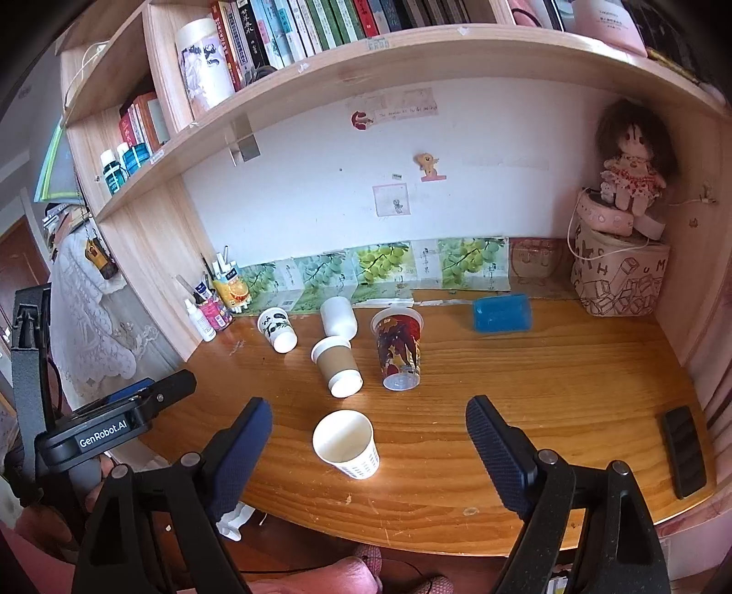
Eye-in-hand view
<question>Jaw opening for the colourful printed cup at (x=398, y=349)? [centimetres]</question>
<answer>6.5 centimetres</answer>
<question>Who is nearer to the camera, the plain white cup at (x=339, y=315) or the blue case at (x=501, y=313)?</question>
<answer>The blue case</answer>
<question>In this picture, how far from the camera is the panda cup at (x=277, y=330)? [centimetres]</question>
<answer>54.9 centimetres</answer>
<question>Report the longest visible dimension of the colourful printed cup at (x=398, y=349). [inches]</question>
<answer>5.3 inches</answer>
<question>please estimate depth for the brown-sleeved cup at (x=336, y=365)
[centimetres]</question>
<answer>43.2 centimetres</answer>
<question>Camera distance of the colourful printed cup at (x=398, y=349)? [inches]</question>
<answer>16.4 inches</answer>
